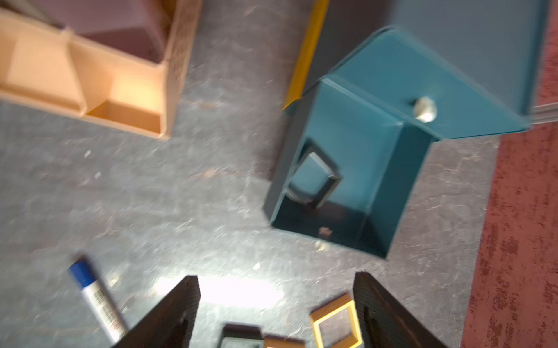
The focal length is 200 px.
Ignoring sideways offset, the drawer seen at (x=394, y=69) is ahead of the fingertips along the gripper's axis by 5 inches.
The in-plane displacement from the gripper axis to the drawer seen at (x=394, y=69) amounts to 4 inches to the right and 3 inches up.
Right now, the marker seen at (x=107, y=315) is 12 inches from the gripper tips.
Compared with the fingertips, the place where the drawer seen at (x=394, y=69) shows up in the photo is higher.
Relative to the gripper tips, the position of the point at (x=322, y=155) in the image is higher.
